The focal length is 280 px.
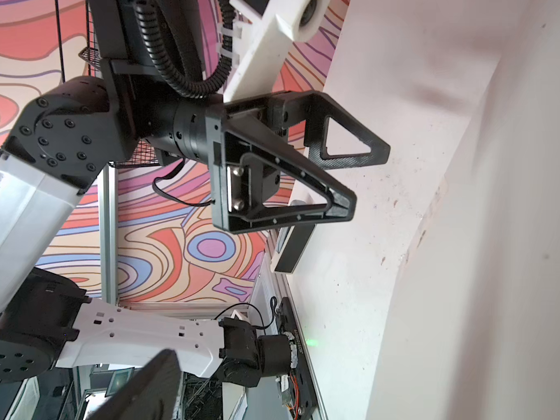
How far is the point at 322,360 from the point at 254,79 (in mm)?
383

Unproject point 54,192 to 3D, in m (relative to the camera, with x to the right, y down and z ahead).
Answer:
(-0.181, -0.013, 0.240)

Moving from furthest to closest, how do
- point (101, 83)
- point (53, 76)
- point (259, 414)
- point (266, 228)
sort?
point (259, 414)
point (53, 76)
point (101, 83)
point (266, 228)

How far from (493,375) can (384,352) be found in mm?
120

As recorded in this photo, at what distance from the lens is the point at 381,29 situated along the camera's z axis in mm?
363

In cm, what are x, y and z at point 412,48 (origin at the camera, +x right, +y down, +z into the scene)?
(15.2, -17.4, 30.3)

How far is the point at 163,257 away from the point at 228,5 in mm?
645

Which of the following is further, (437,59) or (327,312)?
(327,312)

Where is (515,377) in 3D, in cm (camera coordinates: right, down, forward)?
(15.8, 10.5, 17.3)

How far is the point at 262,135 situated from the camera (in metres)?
0.150

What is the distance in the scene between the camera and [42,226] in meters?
0.257

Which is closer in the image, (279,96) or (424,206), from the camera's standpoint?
(279,96)

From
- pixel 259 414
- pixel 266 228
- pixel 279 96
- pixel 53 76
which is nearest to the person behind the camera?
pixel 266 228

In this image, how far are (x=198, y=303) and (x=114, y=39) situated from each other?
0.734 m

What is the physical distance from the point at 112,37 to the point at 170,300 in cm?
71.9

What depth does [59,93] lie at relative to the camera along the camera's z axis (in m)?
0.222

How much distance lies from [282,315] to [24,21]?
0.619 metres

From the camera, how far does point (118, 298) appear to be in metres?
0.765

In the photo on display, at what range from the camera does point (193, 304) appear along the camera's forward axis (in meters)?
0.830

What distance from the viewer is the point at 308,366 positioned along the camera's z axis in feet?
1.503

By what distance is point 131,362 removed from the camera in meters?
0.380

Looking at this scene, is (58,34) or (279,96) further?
(58,34)

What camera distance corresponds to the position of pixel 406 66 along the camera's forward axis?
30.7 centimetres
